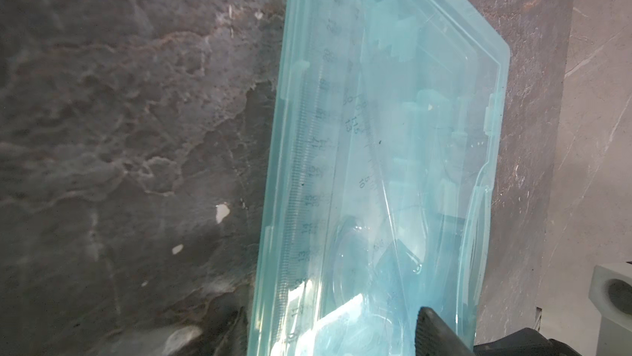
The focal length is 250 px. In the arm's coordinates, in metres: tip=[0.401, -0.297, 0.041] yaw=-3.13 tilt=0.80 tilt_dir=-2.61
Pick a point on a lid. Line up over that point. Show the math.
Lid: at (390, 94)
Where the gripper would land: (300, 304)
Gap right in the picture ≈ 0.054 m
Gap up in the picture ≈ 0.089 m
Picture right, in the arm's axes = (cos(yaw), sin(yaw)) = (cos(-3.13), sin(-3.13)) = (-1.000, -0.012)
Picture up, in the arm's axes = (-sin(yaw), cos(yaw)) = (0.012, -1.000)
Move = gap right × picture right + gap up × picture up = 0.054 × (-1.000, -0.012) + 0.089 × (0.012, -1.000) = (-0.053, -0.090) m
New position = tip + move = (0.401, -0.297) + (-0.053, -0.090) = (0.348, -0.387) m
Distance to move = √((-0.053)² + (-0.090)²) = 0.104 m
Lined up to begin with (within 0.02 m)? 0.104 ≥ 0.02, so no
